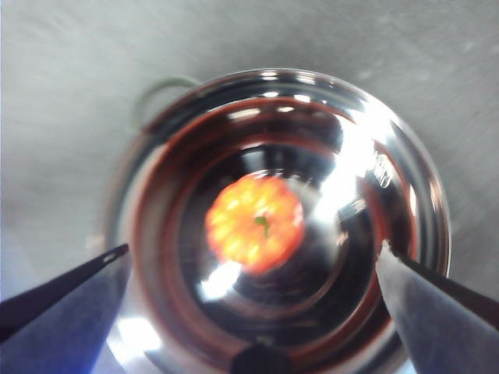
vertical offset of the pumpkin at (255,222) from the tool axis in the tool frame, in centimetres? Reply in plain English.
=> Move 5.0 centimetres down.
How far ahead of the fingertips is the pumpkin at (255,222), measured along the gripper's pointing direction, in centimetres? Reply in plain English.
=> 12.3 centimetres forward.
